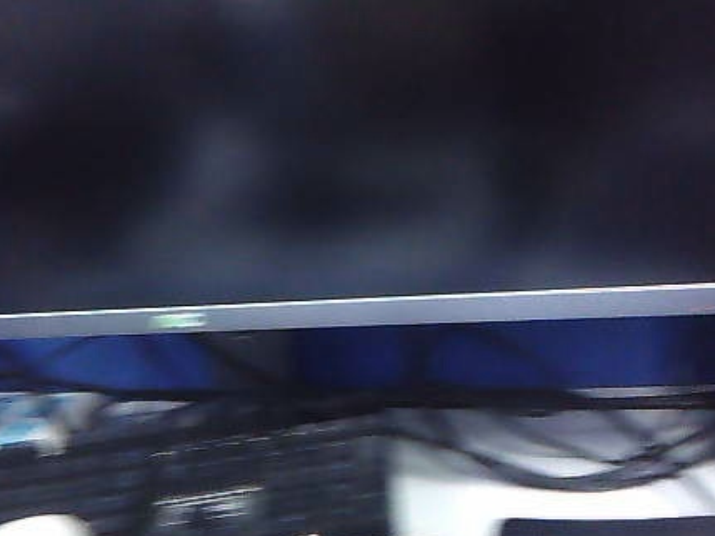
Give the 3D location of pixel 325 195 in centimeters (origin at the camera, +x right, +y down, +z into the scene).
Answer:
(-1.7, -3.9, 40.4)

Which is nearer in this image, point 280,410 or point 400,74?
point 400,74

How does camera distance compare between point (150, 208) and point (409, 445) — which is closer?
point (150, 208)

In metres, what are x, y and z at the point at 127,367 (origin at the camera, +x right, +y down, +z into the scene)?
(-0.189, 0.082, 0.622)

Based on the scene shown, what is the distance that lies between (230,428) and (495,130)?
25.8 cm

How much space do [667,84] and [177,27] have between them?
24.2 cm

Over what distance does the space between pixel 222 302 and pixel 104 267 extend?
0.242ft

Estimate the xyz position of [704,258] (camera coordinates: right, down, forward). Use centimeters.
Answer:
(17.2, -0.5, 38.1)

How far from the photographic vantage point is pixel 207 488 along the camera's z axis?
1.474 ft

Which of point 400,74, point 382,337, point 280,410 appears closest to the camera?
point 400,74

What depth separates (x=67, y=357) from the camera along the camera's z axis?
24.65 inches

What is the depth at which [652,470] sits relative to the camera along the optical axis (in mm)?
477

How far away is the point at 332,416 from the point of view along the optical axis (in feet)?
1.61

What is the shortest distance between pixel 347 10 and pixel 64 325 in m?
0.25

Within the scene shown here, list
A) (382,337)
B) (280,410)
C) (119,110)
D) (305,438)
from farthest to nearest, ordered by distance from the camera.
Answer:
(382,337)
(280,410)
(305,438)
(119,110)

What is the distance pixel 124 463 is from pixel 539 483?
0.26 metres

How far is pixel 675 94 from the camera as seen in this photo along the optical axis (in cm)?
35.8

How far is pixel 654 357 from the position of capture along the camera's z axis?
56.5cm

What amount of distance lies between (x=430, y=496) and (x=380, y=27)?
288 mm

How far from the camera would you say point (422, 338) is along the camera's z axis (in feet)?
1.90

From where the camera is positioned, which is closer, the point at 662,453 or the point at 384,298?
the point at 384,298

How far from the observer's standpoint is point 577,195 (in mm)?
381

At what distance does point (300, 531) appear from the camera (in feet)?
1.30
